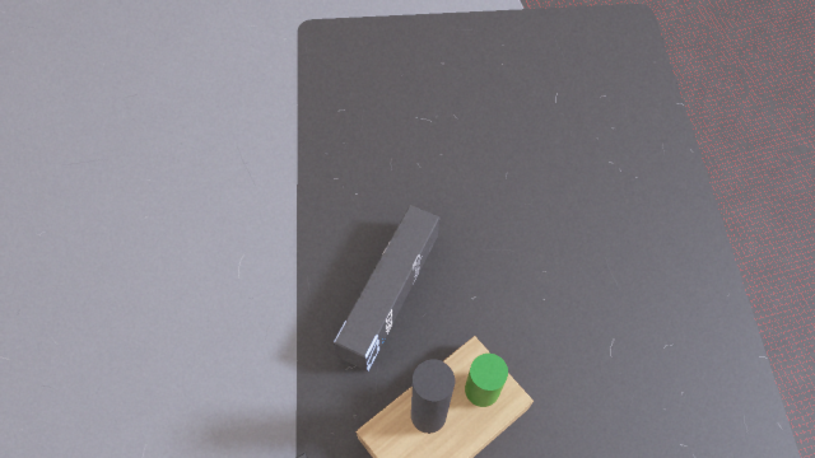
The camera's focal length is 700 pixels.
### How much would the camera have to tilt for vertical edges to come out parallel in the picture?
62 deg

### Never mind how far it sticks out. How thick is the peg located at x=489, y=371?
2 centimeters

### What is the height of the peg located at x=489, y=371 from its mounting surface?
3 centimeters

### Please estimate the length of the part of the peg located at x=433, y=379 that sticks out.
6 centimeters

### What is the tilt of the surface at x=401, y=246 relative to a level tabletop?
0 deg

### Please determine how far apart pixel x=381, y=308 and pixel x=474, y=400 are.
7 centimeters

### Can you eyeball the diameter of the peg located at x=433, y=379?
2 centimeters

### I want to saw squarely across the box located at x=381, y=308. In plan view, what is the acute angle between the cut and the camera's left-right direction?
25 deg

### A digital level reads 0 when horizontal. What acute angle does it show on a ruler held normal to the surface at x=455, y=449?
90 deg

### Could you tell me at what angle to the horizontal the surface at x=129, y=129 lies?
0 deg

